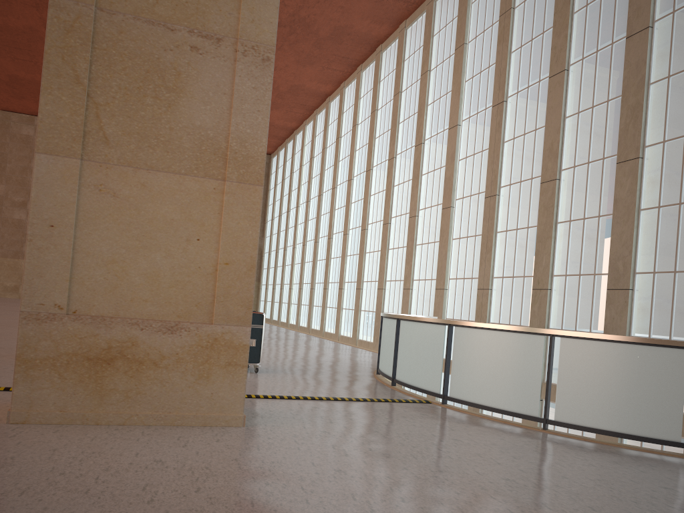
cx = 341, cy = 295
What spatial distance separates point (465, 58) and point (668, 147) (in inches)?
489

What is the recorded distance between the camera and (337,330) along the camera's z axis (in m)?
37.6

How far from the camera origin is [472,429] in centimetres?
983

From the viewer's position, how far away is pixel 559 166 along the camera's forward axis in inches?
738

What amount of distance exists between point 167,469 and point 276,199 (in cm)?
5453

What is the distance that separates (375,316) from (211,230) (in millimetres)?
24216

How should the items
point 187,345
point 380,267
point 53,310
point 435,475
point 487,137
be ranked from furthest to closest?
point 380,267, point 487,137, point 187,345, point 53,310, point 435,475

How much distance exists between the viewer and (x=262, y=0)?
28.3 ft

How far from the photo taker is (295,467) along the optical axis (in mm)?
6685

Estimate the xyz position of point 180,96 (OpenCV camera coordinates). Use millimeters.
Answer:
(-2266, -2791, 8302)

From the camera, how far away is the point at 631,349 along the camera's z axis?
31.2ft

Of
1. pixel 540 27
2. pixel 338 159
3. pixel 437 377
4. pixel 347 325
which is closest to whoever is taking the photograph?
pixel 437 377

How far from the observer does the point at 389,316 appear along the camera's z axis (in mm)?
15200

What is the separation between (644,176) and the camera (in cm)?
1561

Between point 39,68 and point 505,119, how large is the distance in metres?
36.8

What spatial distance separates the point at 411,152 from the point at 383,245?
507 centimetres

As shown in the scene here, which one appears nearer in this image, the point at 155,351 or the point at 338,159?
the point at 155,351

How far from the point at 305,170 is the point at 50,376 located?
4309 cm

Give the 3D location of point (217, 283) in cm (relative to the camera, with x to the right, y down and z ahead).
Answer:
(-178, -17, 846)

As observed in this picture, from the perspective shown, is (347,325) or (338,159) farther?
(338,159)

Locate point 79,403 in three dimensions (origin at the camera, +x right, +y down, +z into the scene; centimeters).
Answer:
(-350, 144, 789)

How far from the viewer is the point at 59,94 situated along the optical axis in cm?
777

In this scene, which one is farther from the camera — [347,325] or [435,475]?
[347,325]
